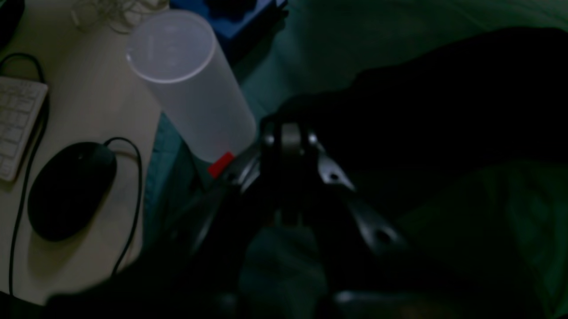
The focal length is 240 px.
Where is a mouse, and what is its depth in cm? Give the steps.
Position in the image: (76, 176)
Endpoints: (41, 237), (96, 142)
Span in the image = sqrt((96 - 41)^2 + (237 - 142)^2) = 110 px
True span ≈ 10.3 cm
Depth = focal length * true span / span in the image = 240 * 10.3 / 110 = 22.5 cm
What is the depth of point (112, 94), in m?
0.298
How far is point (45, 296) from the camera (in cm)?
23.2
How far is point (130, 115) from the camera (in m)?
0.288
